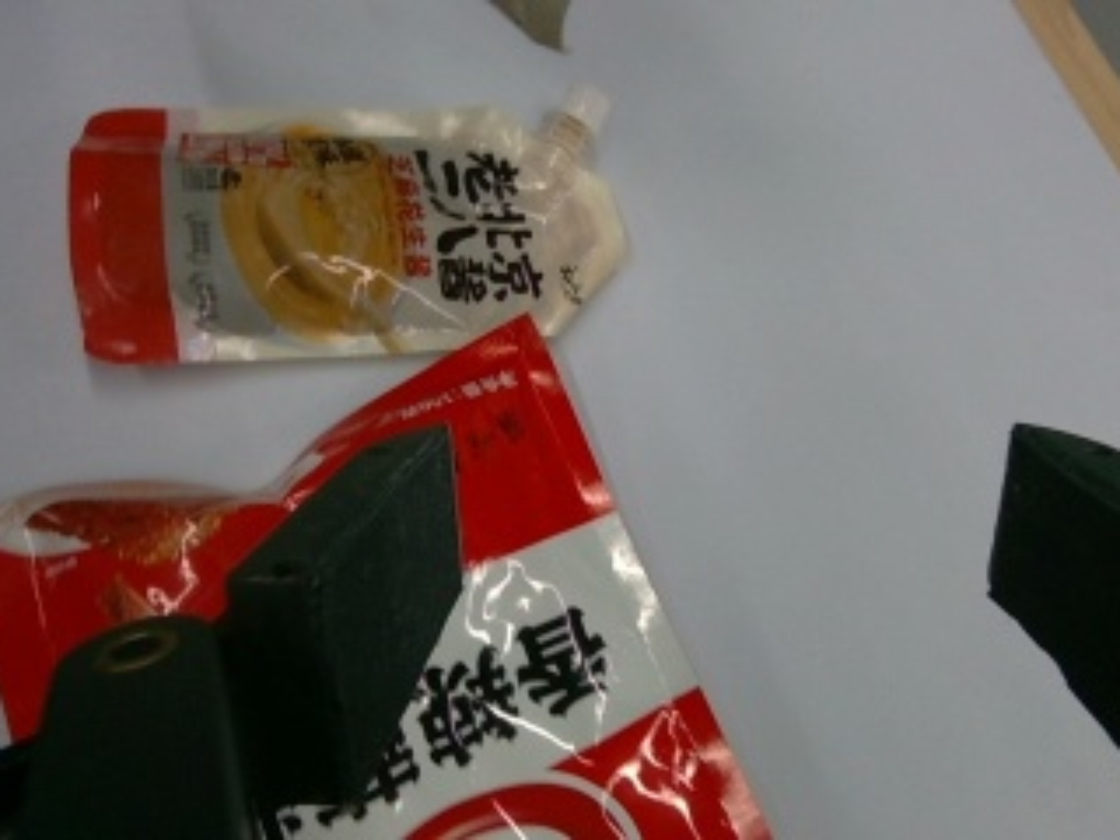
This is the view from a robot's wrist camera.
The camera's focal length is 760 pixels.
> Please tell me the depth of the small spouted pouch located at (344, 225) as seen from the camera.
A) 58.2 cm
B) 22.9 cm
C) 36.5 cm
B) 22.9 cm
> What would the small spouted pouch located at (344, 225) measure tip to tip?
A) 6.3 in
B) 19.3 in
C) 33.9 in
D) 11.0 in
A) 6.3 in
